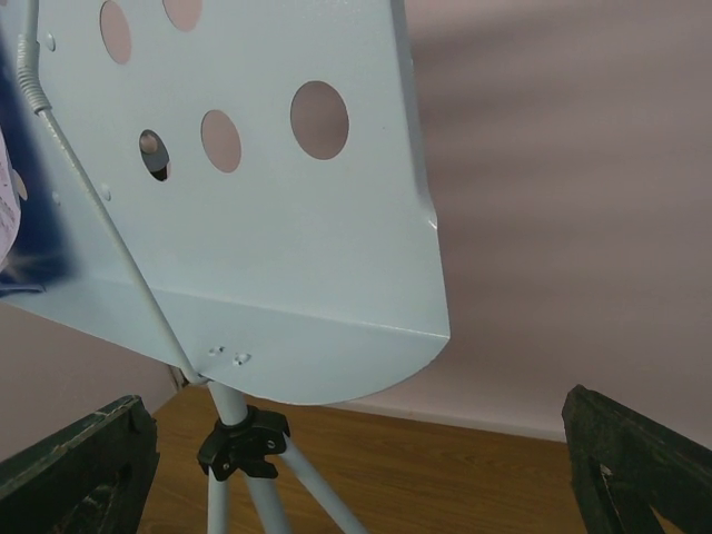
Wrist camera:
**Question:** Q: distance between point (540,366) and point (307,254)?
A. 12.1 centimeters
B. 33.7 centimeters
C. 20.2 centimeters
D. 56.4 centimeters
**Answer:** D

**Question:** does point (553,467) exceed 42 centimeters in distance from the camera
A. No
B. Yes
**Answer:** B

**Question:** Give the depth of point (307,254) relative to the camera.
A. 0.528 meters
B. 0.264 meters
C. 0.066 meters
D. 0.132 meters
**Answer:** D

